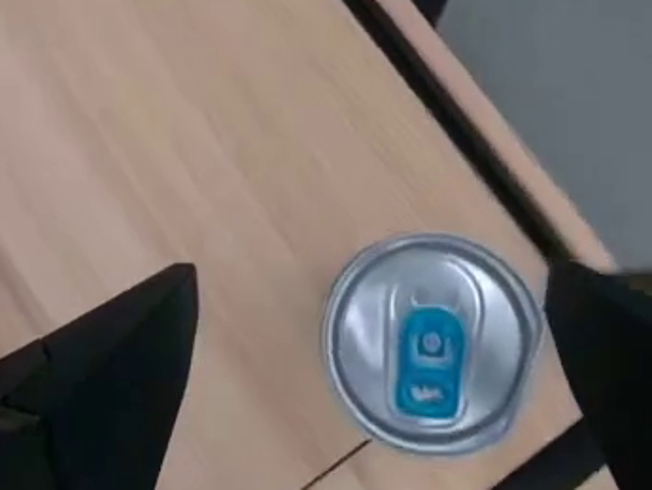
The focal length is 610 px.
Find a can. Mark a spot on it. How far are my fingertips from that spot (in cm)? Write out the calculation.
Where the fingertips would meet: pixel (380, 282), depth ≈ 10.9 cm
Can: pixel (433, 326), depth ≈ 14.8 cm
Forward = object depth − fingertip depth = 14.8 − 10.9 = 3.9 cm
Right of the fingertips ≈ 1.7 cm
Down from the fingertips ≈ 1.7 cm
Straight-line distance = √(forward² + right² + down²) = √(3.9² + 1.7² + 1.7²) = 4.6 cm
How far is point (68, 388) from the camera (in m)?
0.063
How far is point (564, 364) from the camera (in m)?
0.100
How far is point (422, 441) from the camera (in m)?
0.148
